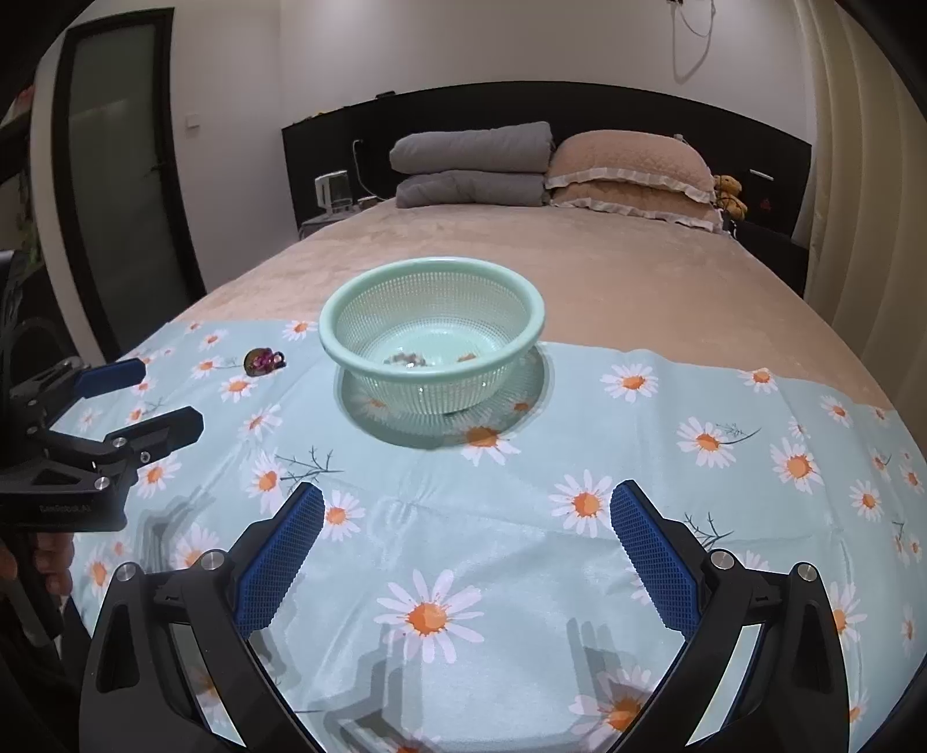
width of the basket? Around 18 cm across.
Depth to the basket, please. I'd estimate 41 cm.
Which object has the greater depth, the daisy-print cloth or the dark headboard? The farther one is the dark headboard.
